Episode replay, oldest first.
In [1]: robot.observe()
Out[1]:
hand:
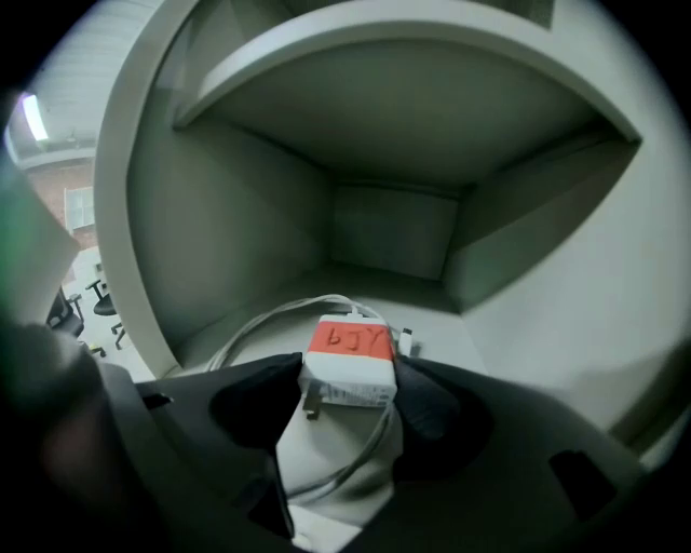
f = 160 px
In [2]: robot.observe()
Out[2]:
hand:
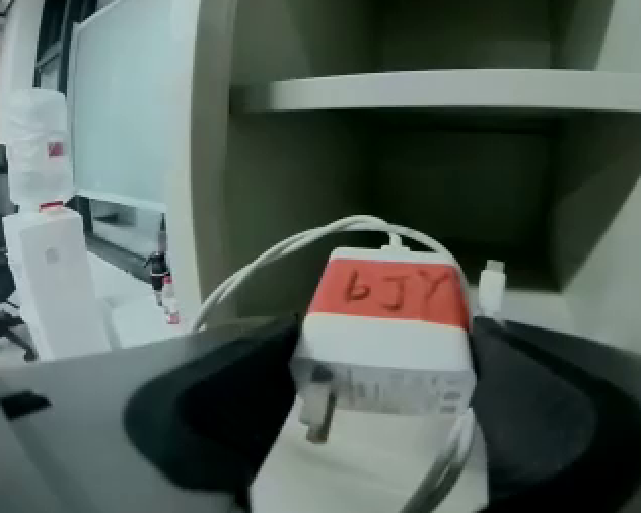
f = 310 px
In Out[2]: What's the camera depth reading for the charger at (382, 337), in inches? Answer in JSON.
{"estimate_in": 3.7}

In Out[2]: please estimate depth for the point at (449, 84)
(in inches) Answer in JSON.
{"estimate_in": 5.3}

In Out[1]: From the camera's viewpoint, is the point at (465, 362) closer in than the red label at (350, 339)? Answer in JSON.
{"estimate": false}

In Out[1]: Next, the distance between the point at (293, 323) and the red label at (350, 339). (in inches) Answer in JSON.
{"estimate_in": 4.0}

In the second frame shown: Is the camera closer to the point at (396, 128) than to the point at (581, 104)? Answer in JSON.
{"estimate": false}

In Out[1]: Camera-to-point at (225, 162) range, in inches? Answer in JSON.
{"estimate_in": 4.7}

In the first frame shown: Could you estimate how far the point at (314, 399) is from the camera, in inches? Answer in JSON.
{"estimate_in": 3.0}

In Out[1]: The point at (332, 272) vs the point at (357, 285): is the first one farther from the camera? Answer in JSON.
{"estimate": true}

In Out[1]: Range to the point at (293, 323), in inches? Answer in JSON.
{"estimate_in": 7.0}

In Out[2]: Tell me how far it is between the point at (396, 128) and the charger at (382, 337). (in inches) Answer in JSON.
{"estimate_in": 18.9}

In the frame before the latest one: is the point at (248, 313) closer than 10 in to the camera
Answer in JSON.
{"estimate": true}

